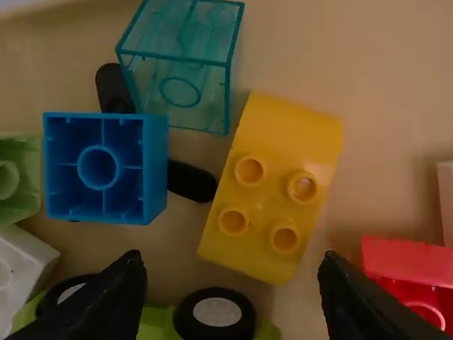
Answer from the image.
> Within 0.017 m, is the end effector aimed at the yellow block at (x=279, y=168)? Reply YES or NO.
NO.
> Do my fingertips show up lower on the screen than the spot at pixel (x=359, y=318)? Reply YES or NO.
NO.
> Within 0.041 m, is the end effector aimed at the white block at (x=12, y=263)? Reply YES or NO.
NO.
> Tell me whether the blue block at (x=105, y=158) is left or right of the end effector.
Left.
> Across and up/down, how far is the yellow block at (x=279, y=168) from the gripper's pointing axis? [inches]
0.6 in right, 1.1 in up.
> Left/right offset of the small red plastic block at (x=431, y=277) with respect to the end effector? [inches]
2.2 in right.
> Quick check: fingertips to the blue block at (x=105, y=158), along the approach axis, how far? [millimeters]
15 mm.
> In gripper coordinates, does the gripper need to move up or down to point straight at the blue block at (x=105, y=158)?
Up.
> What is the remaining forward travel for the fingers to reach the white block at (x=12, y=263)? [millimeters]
14 mm.
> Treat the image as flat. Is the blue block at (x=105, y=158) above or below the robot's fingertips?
Above.
